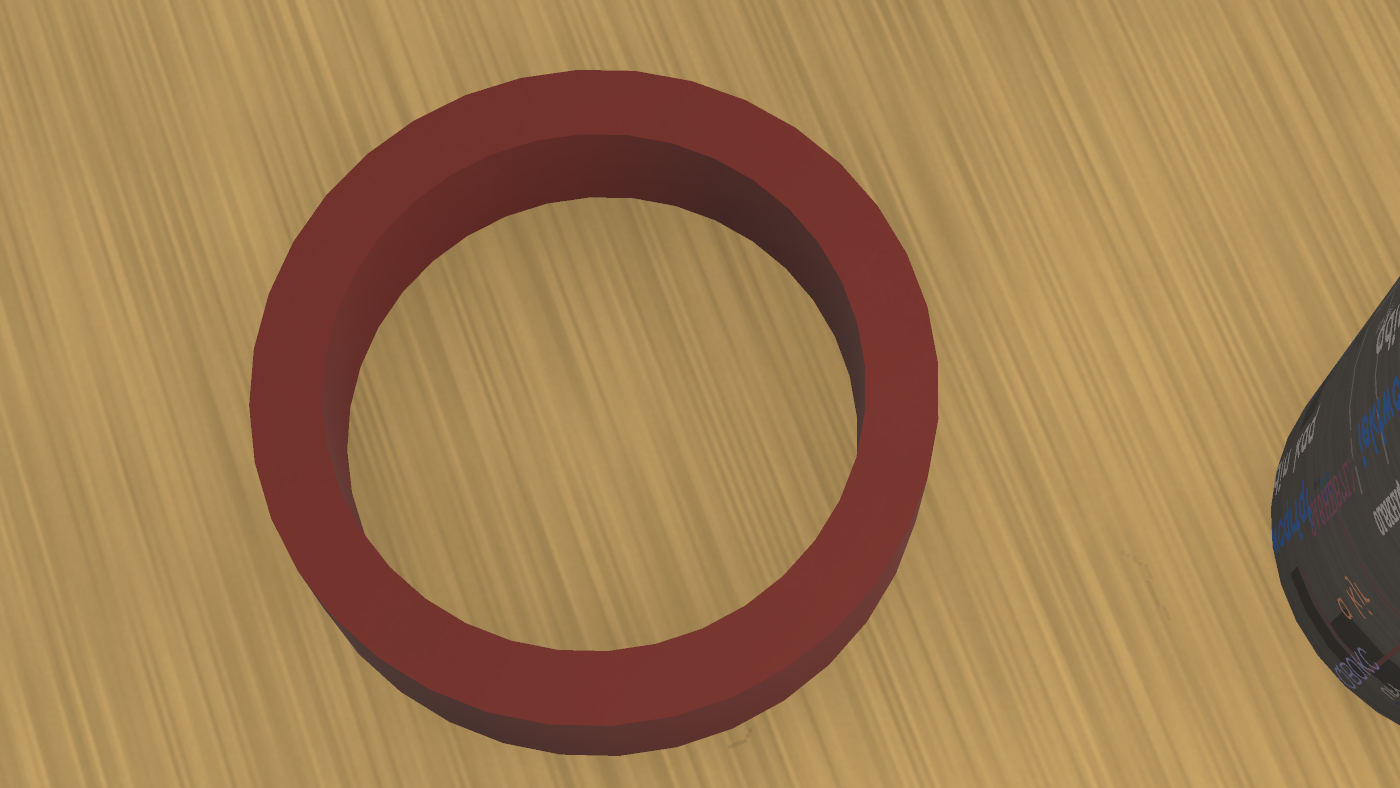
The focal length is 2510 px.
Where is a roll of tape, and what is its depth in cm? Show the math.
Pixel: (517, 172)
Edges: (255, 343), (926, 477)
Apparent span = sqrt((926 - 255)**2 + (477 - 343)**2) = 684 px
True span ~ 9.6 cm
Depth = focal length * true span / apparent span = 2510 * 9.6 / 684 = 35.2 cm
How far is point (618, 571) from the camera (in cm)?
36.6
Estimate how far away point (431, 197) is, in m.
0.362
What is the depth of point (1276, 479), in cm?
36.2
